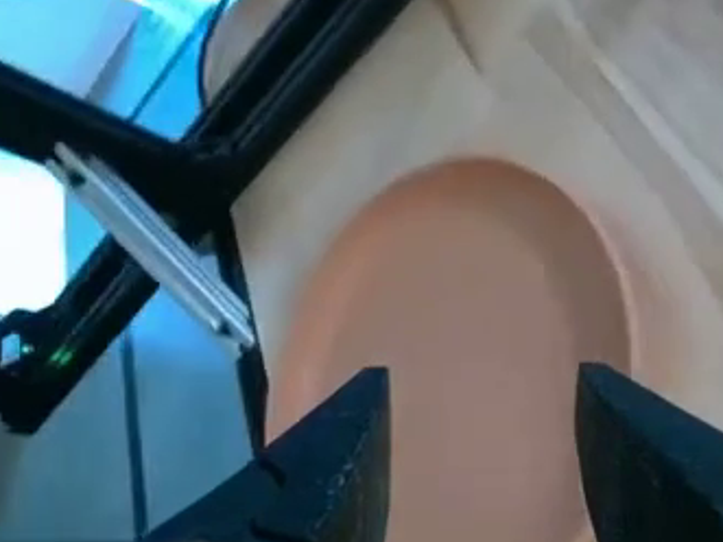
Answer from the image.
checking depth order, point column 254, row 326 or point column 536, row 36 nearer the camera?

point column 536, row 36

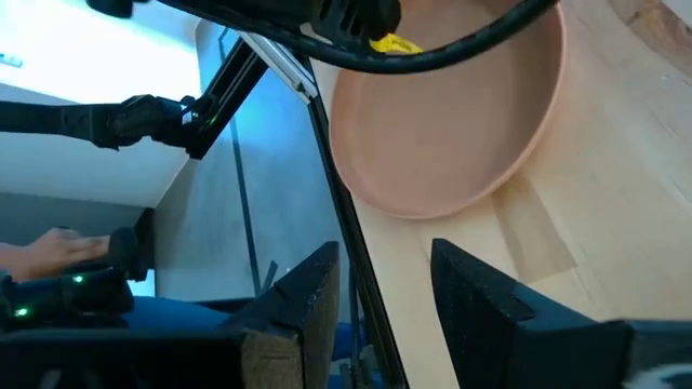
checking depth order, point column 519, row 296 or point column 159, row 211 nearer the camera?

point column 519, row 296

